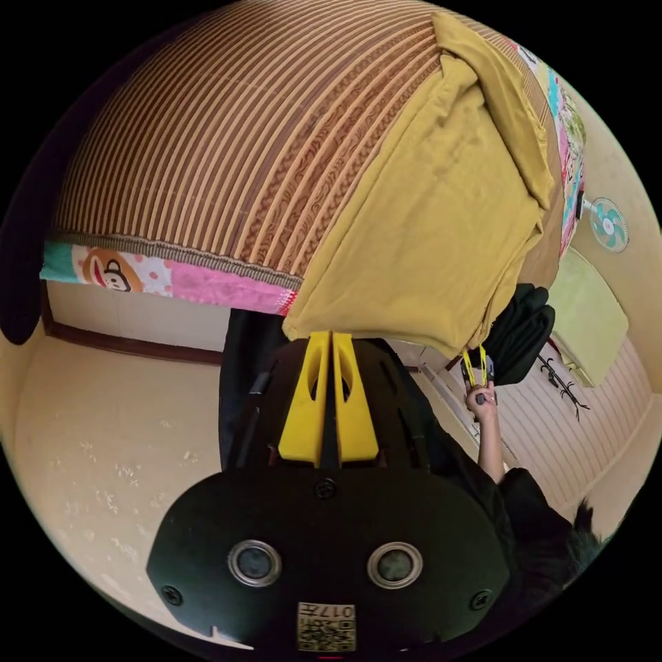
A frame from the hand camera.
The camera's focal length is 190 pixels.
The surface at x=278, y=213 has a depth from the camera of 0.155 m.
The surface at x=241, y=294 is at a depth of 0.202 m.
From the viewpoint of this photo, the surface at x=328, y=291 is 0.219 m away.
Measured from the camera, the surface at x=296, y=169 is 0.133 m away.
A string stretched from the surface at x=296, y=169 to the surface at x=278, y=213 would measure 0.044 m.
